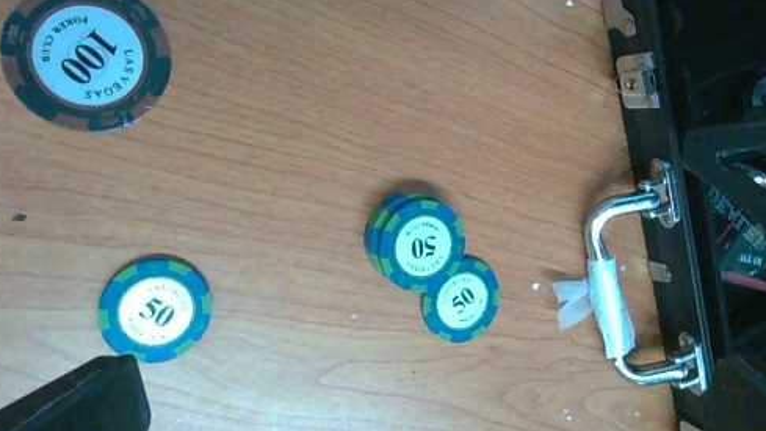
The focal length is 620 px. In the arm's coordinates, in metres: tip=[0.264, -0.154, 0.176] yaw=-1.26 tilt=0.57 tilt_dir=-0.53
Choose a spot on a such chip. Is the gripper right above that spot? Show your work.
Such chip: pixel (85, 49)
Where the gripper would land: (247, 237)
Error right in the picture: about -0.050 m
Error up in the picture: about 0.062 m
Picture right, in the arm's axes = (cos(yaw), sin(yaw)) = (cos(-1.26), sin(-1.26)) = (0.306, -0.952)
Picture up, in the arm's axes = (-sin(yaw), cos(yaw)) = (0.952, 0.306)
Move = error right * picture right + error up * picture up = -0.050 * (0.306, -0.952) + 0.062 * (0.952, 0.306) = (0.044, 0.067) m
New position = tip + move = (0.264, -0.154) + (0.044, 0.067) = (0.308, -0.087) m
Distance to move = sqrt(0.044^2 + 0.067^2) = 0.080 m
Lined up (within 0.02 m)? 0.080 >= 0.02, so no
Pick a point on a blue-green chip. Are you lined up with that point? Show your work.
Blue-green chip: pixel (154, 312)
Where the gripper would land: (247, 237)
Error right in the picture: about -0.035 m
Error up in the picture: about -0.027 m
Picture right, in the arm's axes = (cos(yaw), sin(yaw)) = (cos(-1.26), sin(-1.26)) = (0.306, -0.952)
Picture up, in the arm's axes = (-sin(yaw), cos(yaw)) = (0.952, 0.306)
Move = error right * picture right + error up * picture up = -0.035 * (0.306, -0.952) + (-0.027) * (0.952, 0.306) = (-0.036, 0.025) m
New position = tip + move = (0.264, -0.154) + (-0.036, 0.025) = (0.228, -0.129) m
Distance to move = sqrt((-0.036)^2 + 0.025^2) = 0.044 m
Lined up (within 0.02 m)? 0.044 >= 0.02, so no
